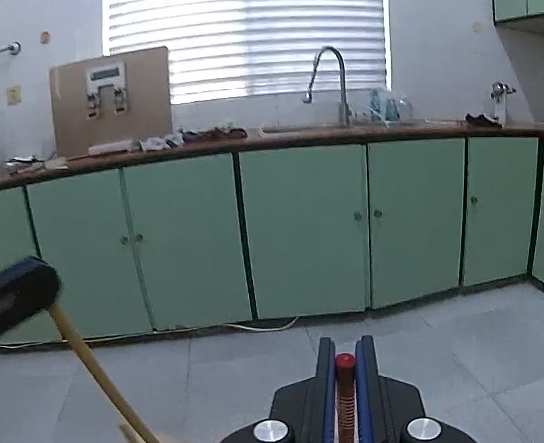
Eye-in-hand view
Compute the depth of the spot at x=348, y=130 in camera coordinates. [cm]
About 165 cm from the camera.

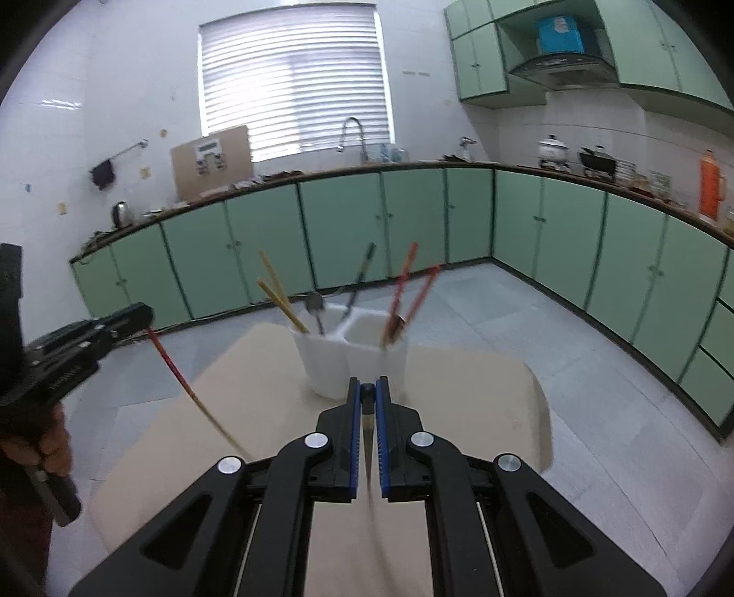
Compute the depth of the spot at x=467, y=123 in camera coordinates. [cm]
About 201 cm from the camera.

